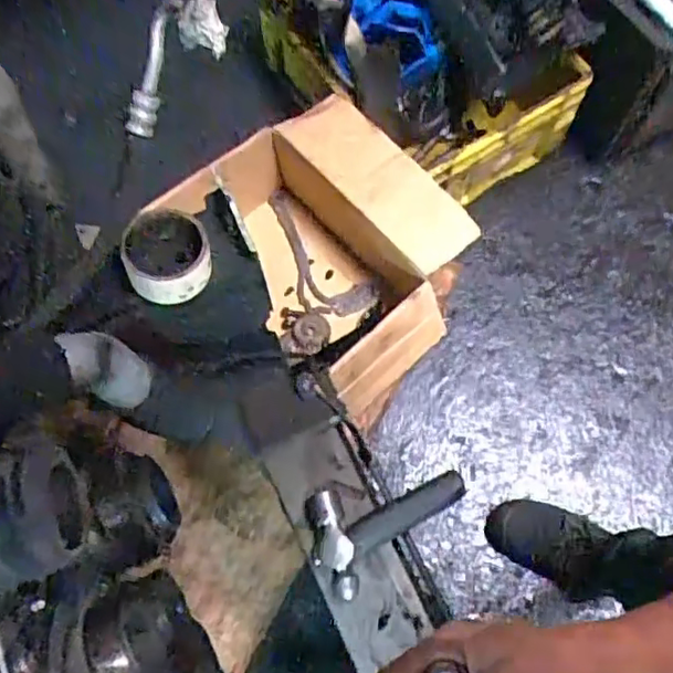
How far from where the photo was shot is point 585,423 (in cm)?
121.5

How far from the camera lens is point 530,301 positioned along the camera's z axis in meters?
1.303

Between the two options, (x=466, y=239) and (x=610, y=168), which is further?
(x=610, y=168)

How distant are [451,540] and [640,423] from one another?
15.74 inches

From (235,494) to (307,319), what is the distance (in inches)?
12.90

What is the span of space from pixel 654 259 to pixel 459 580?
765 millimetres

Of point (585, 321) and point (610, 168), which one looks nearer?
point (585, 321)

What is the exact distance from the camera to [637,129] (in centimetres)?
145.2

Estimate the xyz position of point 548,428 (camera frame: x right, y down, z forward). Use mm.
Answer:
(374, 162, 1212)

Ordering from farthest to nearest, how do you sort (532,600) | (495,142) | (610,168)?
1. (610,168)
2. (495,142)
3. (532,600)

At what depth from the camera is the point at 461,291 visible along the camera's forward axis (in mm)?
1286

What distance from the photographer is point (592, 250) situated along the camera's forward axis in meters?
1.381

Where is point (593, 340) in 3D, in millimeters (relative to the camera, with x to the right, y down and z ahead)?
(484, 8, 1291)

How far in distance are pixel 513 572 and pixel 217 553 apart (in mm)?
494

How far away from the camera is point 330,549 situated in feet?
2.345

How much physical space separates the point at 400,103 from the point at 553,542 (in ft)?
2.931

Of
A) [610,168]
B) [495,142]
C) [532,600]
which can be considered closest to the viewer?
[532,600]

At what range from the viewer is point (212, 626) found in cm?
113.9

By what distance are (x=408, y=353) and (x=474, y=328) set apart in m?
0.187

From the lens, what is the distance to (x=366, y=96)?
138.7 cm

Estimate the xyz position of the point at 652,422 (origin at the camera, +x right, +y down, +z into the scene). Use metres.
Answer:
(0.562, 0.153, 1.218)

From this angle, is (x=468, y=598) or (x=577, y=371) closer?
(x=468, y=598)

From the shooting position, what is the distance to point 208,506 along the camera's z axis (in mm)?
1177
